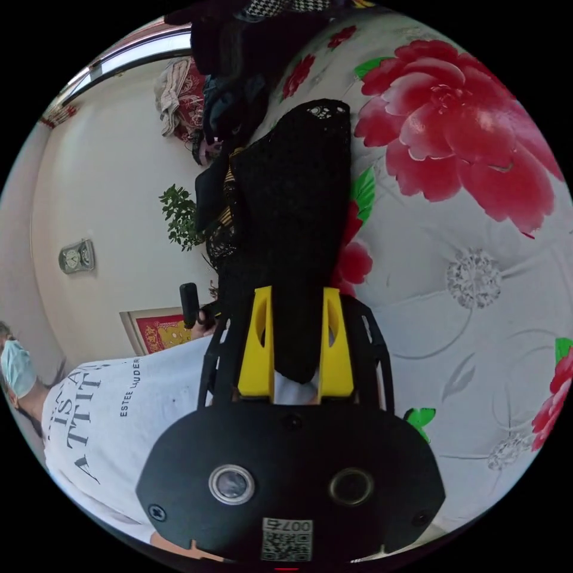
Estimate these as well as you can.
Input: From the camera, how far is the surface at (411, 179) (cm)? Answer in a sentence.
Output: The distance between the lens and the surface at (411, 179) is 9.0 centimeters.
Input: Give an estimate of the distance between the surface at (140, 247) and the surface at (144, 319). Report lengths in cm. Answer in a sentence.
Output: The surface at (140, 247) and the surface at (144, 319) sit about 82.6 centimeters from each other.
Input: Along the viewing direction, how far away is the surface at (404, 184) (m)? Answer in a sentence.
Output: Seen from the camera, the surface at (404, 184) lies at a depth of 0.096 meters.
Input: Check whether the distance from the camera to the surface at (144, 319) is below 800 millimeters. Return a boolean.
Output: False
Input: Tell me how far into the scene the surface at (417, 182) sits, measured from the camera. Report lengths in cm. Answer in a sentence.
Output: The range from the camera to the surface at (417, 182) is 8.6 centimeters.
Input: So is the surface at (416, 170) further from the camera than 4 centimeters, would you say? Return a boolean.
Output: True
